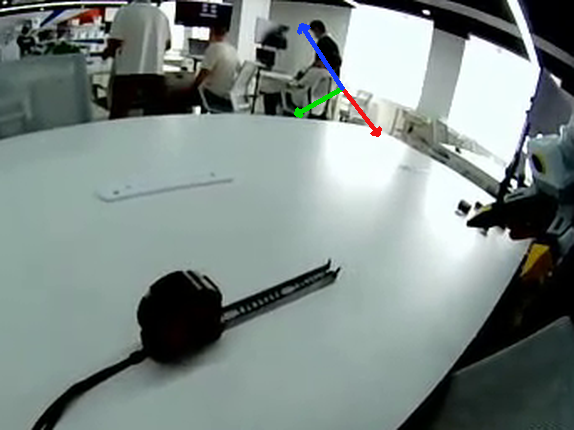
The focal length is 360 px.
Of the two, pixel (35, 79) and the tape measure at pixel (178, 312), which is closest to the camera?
tape measure at pixel (178, 312)
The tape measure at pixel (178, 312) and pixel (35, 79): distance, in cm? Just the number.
113.2
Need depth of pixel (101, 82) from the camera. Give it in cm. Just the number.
381.5
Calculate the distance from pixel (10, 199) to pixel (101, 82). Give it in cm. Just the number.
406.3
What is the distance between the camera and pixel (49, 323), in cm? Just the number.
30.9
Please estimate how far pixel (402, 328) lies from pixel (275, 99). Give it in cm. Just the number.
397.3
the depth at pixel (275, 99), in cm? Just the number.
412.8
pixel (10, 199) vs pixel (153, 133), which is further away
pixel (153, 133)
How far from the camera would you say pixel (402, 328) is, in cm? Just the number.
47.0
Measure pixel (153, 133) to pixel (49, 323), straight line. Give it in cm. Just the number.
77.6
